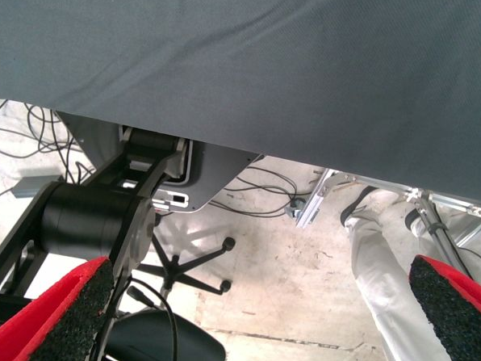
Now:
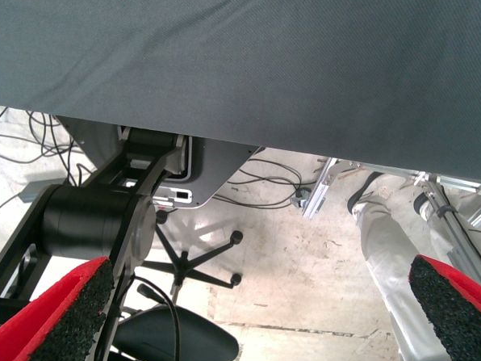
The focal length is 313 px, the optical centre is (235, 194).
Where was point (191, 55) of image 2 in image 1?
[219, 66]
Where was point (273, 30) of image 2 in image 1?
[300, 48]
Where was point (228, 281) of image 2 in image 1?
[218, 287]
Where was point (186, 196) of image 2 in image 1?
[182, 200]
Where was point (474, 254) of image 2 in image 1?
[463, 272]
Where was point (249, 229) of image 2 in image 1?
[242, 236]
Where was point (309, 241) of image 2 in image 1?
[301, 251]
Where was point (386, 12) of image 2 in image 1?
[407, 39]
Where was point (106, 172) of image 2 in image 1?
[106, 172]
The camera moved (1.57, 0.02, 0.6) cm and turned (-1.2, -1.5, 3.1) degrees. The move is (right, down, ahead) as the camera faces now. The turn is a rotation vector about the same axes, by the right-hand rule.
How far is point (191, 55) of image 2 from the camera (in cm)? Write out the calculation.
Match in image 1: (219, 66)
Lens distortion: small
With the camera's turn undone = (219, 66) rotated by (1.2, 1.5, -3.1) degrees = (220, 59)
Disparity in x = 220 − 191 = 29 px
Pixels from centre = 220 − 235 = -15 px
Depth = (focal length × move right − pixels from centre × move ahead) / disparity = (313 × 1.57 − (-15) × 0.6) / 29 = (491.41 − (-9)) / 29 = 500.41 / 29 = 17.3 cm
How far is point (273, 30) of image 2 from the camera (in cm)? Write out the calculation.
Match in image 1: (300, 48)
Lens distortion: small
With the camera's turn undone = (300, 48) rotated by (1.2, 1.5, -3.1) degrees = (301, 36)
Disparity in x = 301 − 273 = 28 px
Pixels from centre = 301 − 235 = 66 px
Depth = (focal length × move right − pixels from centre × move ahead) / disparity = (313 × 1.57 − 66 × 0.6) / 28 = (491.41 − 39.6) / 28 = 451.81 / 28 = 16.1 cm
